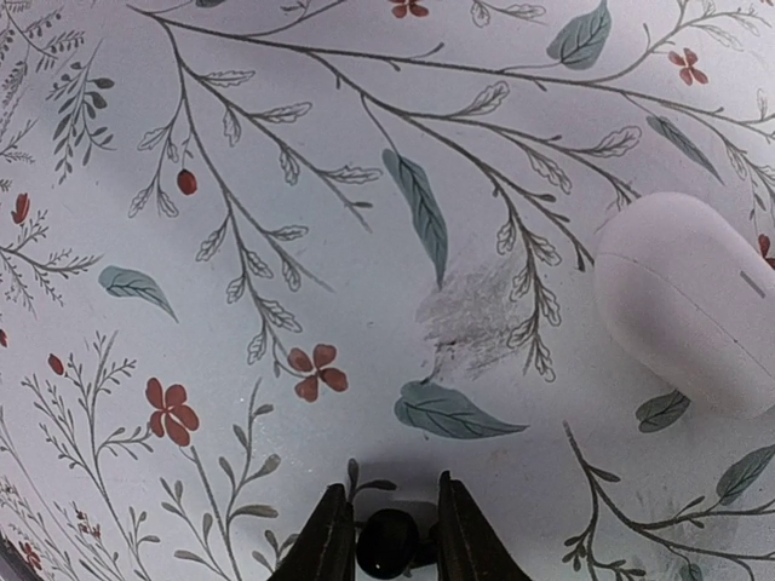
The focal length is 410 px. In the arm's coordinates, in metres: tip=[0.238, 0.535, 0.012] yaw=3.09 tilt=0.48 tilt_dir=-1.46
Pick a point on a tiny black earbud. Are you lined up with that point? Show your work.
Tiny black earbud: pixel (390, 544)
Spot straight below the gripper: (394, 499)
Error right in the image ≈ -0.001 m
Error up in the image ≈ -0.009 m
Image right, in the arm's axes = (cos(yaw), sin(yaw)) = (cos(3.09), sin(3.09)) = (-0.999, 0.052)
Image up, in the arm's axes = (-sin(yaw), cos(yaw)) = (-0.052, -0.999)
Move = error right × image right + error up × image up = -0.001 × (-0.999, 0.052) + (-0.009) × (-0.052, -0.999) = (0.001, 0.009) m
Target = tip + move = (0.238, 0.535) + (0.001, 0.009) = (0.239, 0.544) m
Distance to move = √(0.001² + 0.009²) = 0.009 m
Lined up (within 0.02 m)? 0.009 < 0.02, so yes
